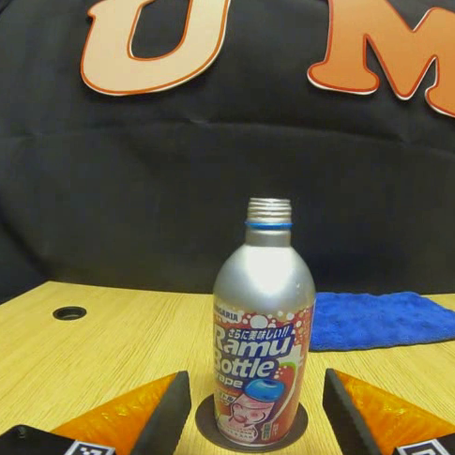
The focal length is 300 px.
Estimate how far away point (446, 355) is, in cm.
30.2
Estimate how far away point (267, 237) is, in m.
0.164
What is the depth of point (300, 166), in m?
0.454
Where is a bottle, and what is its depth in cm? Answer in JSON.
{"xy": [262, 340], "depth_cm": 15.7}
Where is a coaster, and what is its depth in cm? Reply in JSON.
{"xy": [210, 431], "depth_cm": 19.4}
